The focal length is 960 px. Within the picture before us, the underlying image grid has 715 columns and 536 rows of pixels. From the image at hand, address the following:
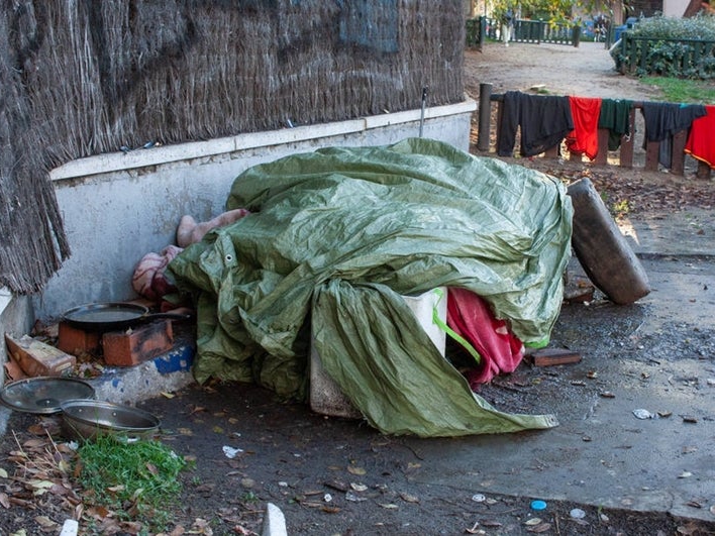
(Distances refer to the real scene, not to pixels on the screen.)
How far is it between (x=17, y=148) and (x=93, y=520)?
81.1 inches

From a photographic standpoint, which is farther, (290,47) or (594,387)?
(290,47)

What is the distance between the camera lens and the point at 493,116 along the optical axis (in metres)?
16.8

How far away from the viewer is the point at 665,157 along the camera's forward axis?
43.4 feet

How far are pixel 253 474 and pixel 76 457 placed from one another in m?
0.88

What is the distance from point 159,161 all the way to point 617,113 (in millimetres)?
8466

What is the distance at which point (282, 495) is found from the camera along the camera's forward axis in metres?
4.52

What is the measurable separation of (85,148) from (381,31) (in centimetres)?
389

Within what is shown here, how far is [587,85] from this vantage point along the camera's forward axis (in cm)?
2244

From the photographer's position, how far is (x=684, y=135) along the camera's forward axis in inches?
512

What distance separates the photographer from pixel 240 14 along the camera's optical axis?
720 centimetres

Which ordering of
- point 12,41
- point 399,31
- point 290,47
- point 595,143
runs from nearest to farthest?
1. point 12,41
2. point 290,47
3. point 399,31
4. point 595,143

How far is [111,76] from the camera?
6.17m

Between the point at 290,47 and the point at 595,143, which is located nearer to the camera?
the point at 290,47

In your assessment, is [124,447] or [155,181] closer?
[124,447]

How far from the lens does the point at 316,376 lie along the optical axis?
5429 millimetres

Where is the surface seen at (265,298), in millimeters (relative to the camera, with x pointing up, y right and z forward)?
(-174, -531, 5487)

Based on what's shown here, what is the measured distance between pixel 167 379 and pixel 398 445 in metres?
1.47

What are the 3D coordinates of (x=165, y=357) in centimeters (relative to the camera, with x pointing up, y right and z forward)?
(-53, -113, 563)

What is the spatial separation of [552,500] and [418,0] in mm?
6321

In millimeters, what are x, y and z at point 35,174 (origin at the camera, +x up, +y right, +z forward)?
(499, -1708, 5065)

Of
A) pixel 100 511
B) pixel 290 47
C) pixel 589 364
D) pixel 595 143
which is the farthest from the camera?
pixel 595 143

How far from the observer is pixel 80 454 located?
433 centimetres
